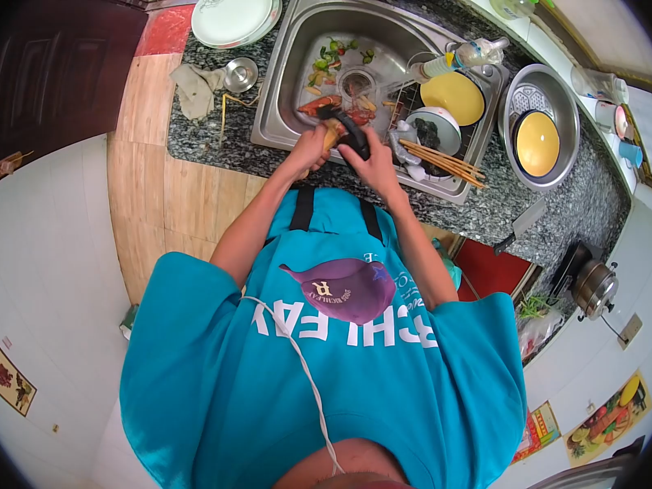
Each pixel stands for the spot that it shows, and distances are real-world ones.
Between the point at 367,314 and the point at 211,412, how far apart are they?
0.191 m

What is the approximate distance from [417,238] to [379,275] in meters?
0.159

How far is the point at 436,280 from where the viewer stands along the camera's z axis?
39.0 cm

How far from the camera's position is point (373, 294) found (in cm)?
28.3

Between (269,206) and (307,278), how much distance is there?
172 mm

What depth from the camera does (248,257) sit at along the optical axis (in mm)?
390

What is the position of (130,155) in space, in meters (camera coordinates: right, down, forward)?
(-1.206, -0.546, 1.118)

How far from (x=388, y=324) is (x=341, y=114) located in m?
0.349

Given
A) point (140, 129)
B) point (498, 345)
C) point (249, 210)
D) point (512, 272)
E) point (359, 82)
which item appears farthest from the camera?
point (140, 129)

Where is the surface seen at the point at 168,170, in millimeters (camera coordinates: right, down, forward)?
(-947, -441, 1235)

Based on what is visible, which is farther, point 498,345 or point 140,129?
point 140,129

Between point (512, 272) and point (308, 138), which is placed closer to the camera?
point (308, 138)

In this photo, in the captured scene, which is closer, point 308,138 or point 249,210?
point 249,210

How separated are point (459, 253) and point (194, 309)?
4.985 feet

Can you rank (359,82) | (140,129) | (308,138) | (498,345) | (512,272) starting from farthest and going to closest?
(140,129)
(512,272)
(359,82)
(308,138)
(498,345)

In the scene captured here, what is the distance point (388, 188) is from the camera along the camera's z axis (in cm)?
43.2

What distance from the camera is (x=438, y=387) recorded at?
0.187 metres

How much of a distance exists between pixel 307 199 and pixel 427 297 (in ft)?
0.954

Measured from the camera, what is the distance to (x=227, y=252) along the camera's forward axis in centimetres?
37.6

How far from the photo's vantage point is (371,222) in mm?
476

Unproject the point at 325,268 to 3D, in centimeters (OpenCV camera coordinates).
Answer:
(0.0, 3.1, 32.2)

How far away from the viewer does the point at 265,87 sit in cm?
46.0

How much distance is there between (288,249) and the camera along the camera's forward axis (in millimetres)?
337
